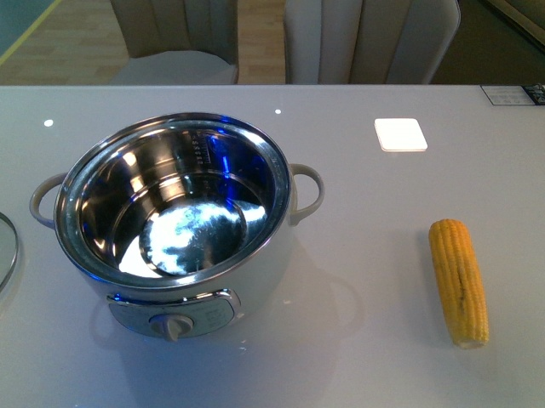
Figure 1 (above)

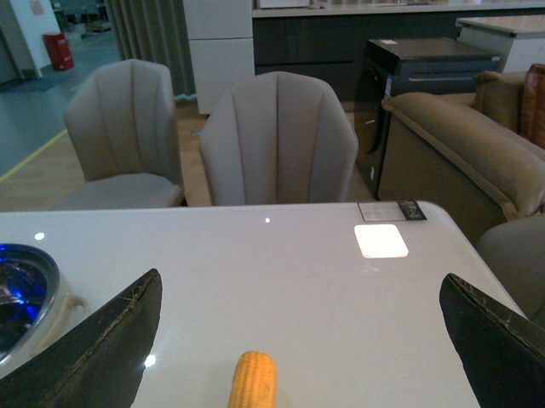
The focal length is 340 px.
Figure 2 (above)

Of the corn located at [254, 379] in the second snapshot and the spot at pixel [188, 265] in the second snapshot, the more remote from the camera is the spot at pixel [188, 265] in the second snapshot.
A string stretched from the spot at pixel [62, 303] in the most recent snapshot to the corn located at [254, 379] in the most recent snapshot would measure 23.6 centimetres.
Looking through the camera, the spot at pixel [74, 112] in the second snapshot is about 129.0 centimetres away.
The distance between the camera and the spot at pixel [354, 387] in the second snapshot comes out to 42.3 centimetres.
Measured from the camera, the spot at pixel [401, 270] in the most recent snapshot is 60.8 centimetres away.
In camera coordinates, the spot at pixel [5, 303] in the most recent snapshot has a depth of 45.4 centimetres.
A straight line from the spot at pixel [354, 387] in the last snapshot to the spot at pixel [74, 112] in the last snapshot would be 135.9 centimetres long.
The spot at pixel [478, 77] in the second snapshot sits 145.8 centimetres from the camera.
